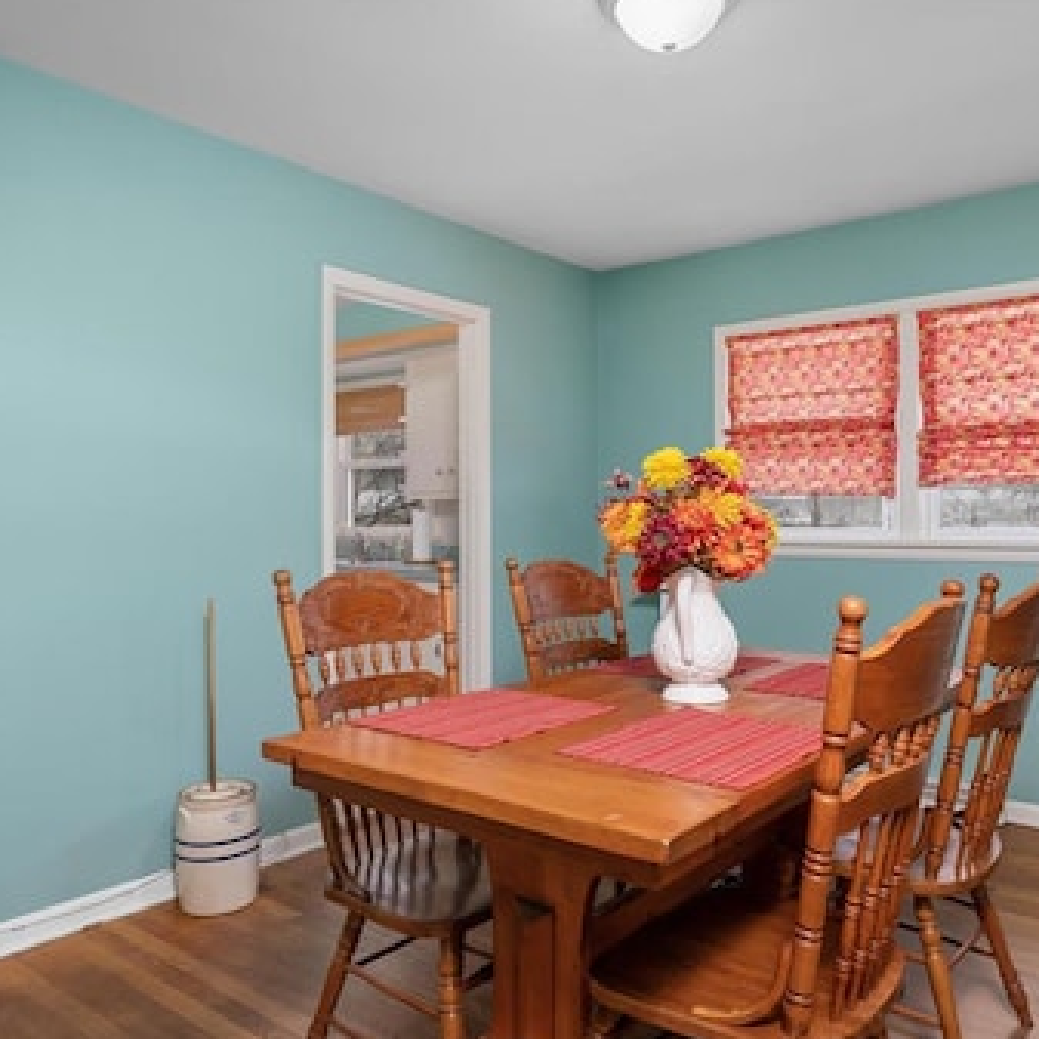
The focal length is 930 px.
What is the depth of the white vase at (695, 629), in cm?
209.8
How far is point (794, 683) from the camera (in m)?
2.266
